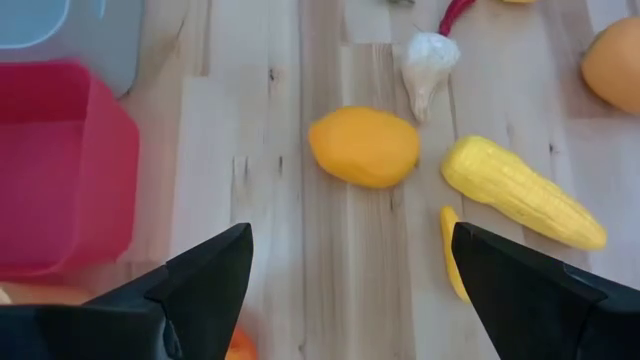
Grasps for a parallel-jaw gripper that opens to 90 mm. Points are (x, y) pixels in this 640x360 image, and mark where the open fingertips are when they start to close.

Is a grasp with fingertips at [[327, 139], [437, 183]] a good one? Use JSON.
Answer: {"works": false, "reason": "finger_hits_object"}

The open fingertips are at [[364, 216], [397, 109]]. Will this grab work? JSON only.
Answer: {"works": true}

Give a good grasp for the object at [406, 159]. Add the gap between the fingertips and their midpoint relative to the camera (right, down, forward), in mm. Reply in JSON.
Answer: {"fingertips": [[307, 122], [411, 185]], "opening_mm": 87, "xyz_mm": [25, -22, 232]}

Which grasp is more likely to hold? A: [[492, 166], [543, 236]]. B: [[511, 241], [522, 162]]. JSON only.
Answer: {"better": "B", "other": "too_narrow"}

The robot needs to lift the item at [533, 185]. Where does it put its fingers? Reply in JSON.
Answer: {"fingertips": [[502, 140], [521, 253]]}

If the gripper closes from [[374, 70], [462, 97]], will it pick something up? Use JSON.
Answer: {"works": true}

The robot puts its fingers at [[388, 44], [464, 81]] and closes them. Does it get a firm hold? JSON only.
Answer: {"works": true}

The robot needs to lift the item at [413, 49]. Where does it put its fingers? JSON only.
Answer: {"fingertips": [[382, 68], [452, 96]]}

